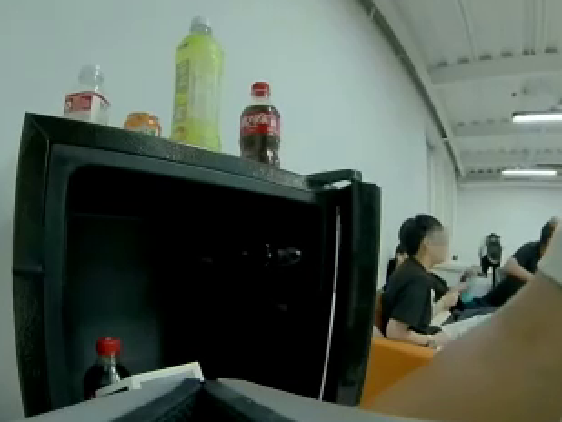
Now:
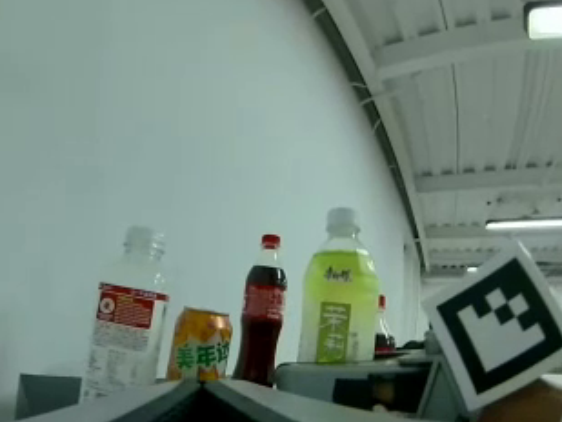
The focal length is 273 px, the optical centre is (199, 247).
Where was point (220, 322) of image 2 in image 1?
[150, 119]
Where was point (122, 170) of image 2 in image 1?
[94, 60]
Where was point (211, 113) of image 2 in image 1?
[164, 11]
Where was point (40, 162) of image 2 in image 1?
[35, 64]
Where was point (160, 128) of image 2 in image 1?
[120, 28]
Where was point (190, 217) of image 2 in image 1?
[155, 89]
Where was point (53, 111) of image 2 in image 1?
[37, 31]
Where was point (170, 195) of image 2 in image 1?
[135, 74]
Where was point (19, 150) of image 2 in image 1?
[19, 59]
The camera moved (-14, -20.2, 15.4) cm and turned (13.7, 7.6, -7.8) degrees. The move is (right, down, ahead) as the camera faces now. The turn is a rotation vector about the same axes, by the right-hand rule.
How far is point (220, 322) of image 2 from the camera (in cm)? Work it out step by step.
Match in image 1: (150, 119)
Lens distortion: too large to triangulate
Depth ≈ 29.5 cm
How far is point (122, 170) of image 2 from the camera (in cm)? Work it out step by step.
Match in image 1: (94, 60)
Lens distortion: too large to triangulate
Depth ≈ 45.1 cm
